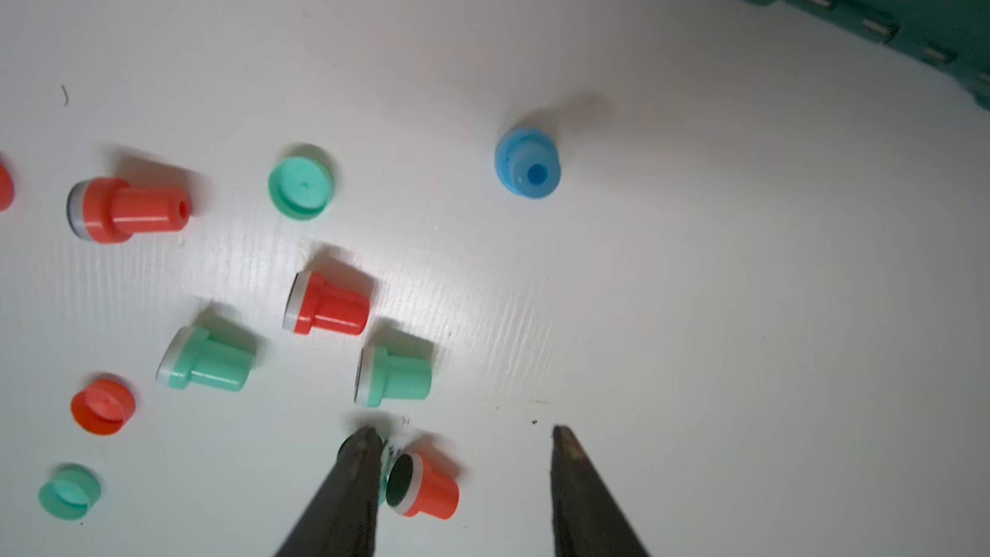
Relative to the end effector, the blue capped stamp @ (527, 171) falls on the right.
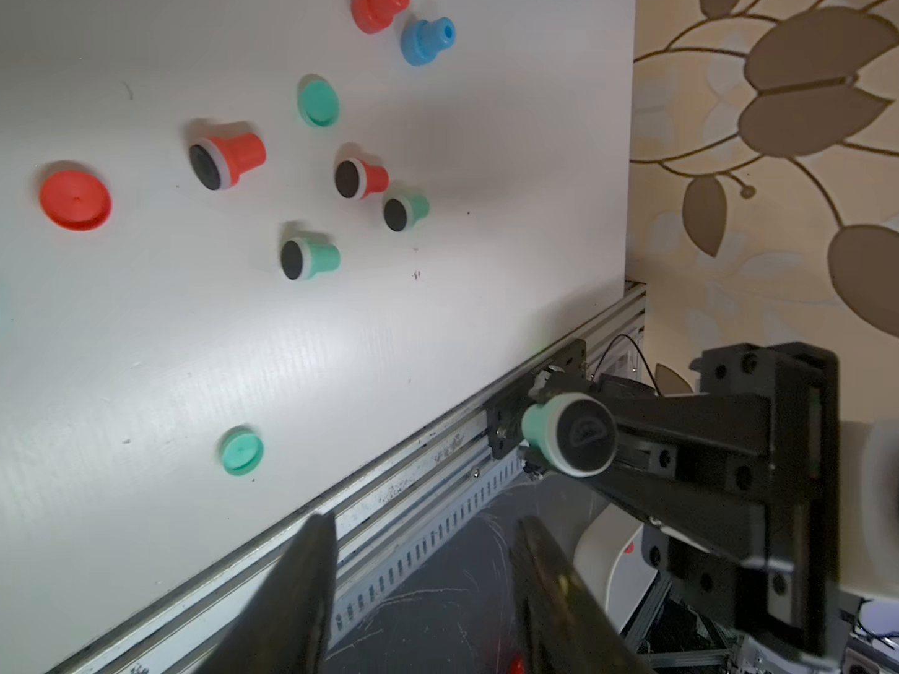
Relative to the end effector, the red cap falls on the left.
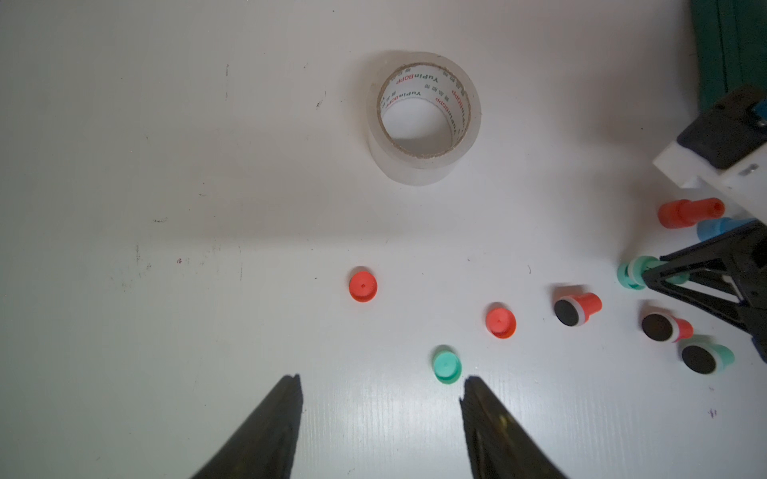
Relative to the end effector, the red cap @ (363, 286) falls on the left.
